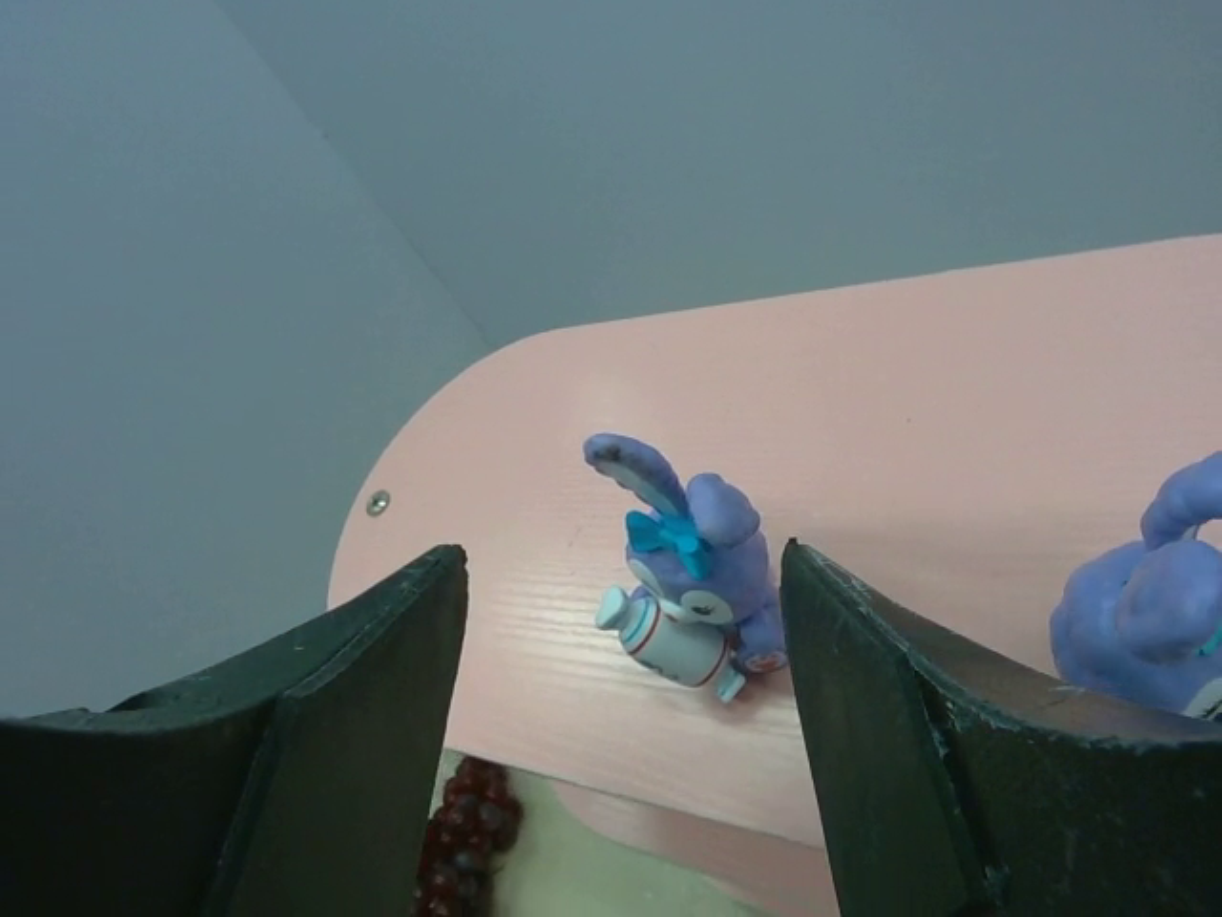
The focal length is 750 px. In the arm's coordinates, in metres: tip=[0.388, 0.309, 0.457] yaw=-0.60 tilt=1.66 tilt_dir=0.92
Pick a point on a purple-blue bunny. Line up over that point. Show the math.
Purple-blue bunny: at (697, 575)
Where the gripper would land: (755, 723)
Error right in the image ≈ 0.008 m (as if seen from straight overhead; perspective puts the point's pixel left of the landing spot)
Error up in the image ≈ 0.009 m
Image right, in the arm's axes = (cos(yaw), sin(yaw)) = (cos(-0.60), sin(-0.60)) = (0.825, -0.565)
Image up, in the arm's axes = (-sin(yaw), cos(yaw)) = (0.565, 0.825)
Move = error right × image right + error up × image up = 0.008 × (0.825, -0.565) + 0.009 × (0.565, 0.825) = (0.012, 0.003) m
Goal = tip + move = (0.388, 0.309) + (0.012, 0.003) = (0.400, 0.312) m
Length of the move = √(0.012² + 0.003²) = 0.012 m
Lined up before moving (within 0.02 m)? 0.012 < 0.02, so yes
